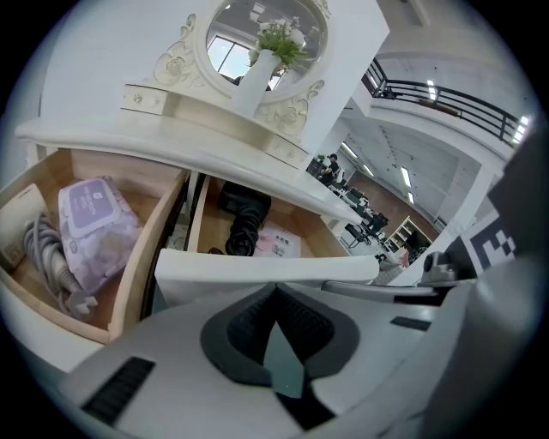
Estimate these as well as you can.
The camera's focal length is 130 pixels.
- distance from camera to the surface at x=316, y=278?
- Around 12 cm.
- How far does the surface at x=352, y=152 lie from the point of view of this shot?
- Around 427 cm.
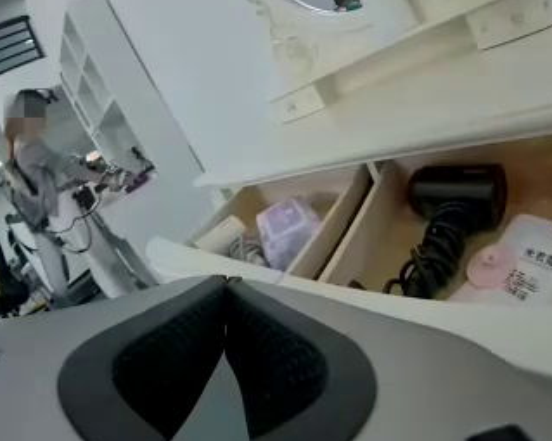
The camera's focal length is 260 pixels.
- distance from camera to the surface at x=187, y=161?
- Around 138 cm.
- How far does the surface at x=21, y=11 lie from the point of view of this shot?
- Around 184 cm.
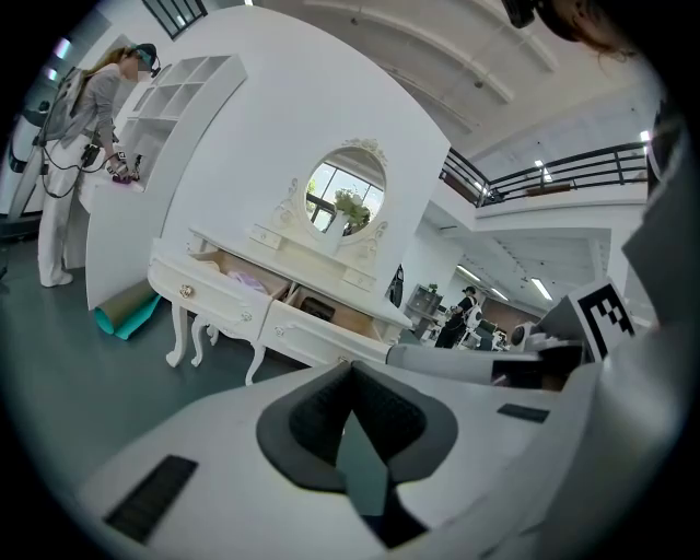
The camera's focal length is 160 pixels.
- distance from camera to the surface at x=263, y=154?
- Around 81 cm.
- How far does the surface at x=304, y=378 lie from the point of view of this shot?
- Around 9 cm.
